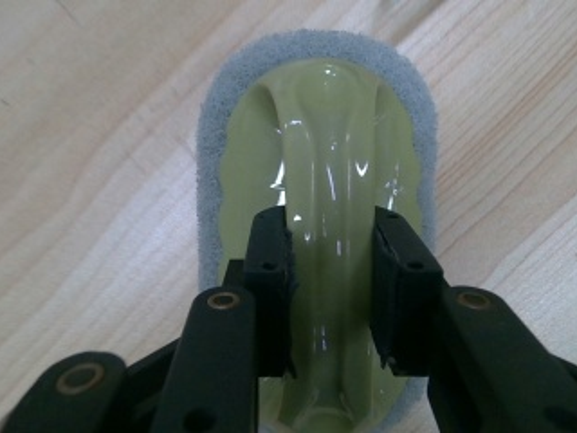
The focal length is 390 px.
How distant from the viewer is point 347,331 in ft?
0.297

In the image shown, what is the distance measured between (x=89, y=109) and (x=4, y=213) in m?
0.053

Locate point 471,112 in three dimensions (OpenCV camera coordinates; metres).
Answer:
(0.069, -0.039, 0.148)

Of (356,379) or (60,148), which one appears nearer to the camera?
(356,379)

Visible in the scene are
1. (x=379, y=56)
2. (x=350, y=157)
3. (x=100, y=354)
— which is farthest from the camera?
(x=379, y=56)

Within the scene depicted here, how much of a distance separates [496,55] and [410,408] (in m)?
0.136

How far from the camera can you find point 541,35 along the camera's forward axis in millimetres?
147

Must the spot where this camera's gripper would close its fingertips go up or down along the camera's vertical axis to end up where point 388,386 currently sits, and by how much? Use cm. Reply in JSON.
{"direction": "down", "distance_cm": 3.7}

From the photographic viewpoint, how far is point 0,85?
15.1cm

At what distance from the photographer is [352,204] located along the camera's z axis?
0.090 meters

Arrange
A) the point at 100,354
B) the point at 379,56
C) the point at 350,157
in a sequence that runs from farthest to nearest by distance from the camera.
the point at 379,56 > the point at 350,157 > the point at 100,354

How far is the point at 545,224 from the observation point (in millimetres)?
149

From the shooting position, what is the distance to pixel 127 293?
15.2 centimetres

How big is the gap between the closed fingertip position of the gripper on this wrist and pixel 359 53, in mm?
73

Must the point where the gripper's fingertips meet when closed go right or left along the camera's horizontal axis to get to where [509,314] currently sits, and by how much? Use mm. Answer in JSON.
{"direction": "right", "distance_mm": 30}

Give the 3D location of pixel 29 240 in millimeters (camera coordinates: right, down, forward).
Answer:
(-102, 10, 152)

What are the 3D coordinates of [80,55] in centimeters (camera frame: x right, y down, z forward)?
(-8.1, -6.3, 15.1)

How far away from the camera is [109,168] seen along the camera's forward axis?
0.151 meters

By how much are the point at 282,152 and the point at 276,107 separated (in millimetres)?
12

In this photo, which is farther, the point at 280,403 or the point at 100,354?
the point at 280,403

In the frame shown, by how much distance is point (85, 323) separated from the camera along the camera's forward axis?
0.500 ft

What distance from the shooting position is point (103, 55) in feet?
0.494

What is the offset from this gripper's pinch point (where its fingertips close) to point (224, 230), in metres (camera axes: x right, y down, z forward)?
(-0.028, -0.003, 0.006)

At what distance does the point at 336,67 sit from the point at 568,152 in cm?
10.9

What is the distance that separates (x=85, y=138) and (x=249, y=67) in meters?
0.070

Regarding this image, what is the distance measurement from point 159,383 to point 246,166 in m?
0.061

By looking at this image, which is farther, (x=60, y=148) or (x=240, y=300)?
(x=60, y=148)
